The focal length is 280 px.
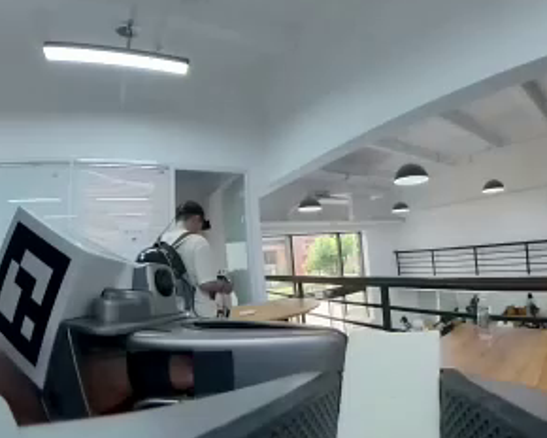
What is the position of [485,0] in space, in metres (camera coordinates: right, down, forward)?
(1.046, -1.299, 1.085)

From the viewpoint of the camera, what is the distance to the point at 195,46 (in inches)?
115.36

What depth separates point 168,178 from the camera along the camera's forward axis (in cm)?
325.3

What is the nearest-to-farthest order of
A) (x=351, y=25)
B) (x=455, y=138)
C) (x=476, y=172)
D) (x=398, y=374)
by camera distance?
(x=398, y=374) → (x=351, y=25) → (x=455, y=138) → (x=476, y=172)

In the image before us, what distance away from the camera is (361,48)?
6.829 feet

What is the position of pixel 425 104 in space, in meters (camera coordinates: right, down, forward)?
(0.851, -0.712, 1.473)

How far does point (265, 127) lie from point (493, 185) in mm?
4416

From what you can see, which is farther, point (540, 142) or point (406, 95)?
point (540, 142)

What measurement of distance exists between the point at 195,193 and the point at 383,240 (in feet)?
16.977

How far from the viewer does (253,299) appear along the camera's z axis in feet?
11.274

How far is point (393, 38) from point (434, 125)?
10.177 feet

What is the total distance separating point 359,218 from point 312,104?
4.261 meters

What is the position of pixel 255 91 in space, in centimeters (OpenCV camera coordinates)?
(-29.9, -162.5, 371.0)

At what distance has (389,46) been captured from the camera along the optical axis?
179.2 cm

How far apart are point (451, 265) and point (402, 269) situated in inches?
60.92

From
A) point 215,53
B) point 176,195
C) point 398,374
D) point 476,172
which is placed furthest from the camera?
point 476,172

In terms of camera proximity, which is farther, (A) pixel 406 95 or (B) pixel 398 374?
(A) pixel 406 95

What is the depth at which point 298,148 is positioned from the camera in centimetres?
285.6

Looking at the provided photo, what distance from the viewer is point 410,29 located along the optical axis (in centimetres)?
161.3

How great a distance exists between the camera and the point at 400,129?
1.842 meters

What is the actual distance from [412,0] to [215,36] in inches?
76.92

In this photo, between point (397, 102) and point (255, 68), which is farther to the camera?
point (255, 68)

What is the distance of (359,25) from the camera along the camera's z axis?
83.13 inches
